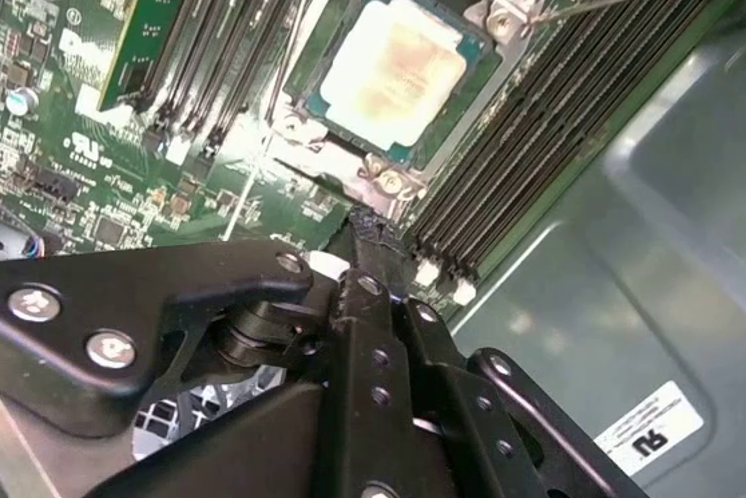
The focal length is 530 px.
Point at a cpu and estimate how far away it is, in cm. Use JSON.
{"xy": [391, 67], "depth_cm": 19.1}
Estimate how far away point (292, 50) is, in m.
0.194
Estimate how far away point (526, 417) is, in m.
0.106
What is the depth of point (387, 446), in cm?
7.3
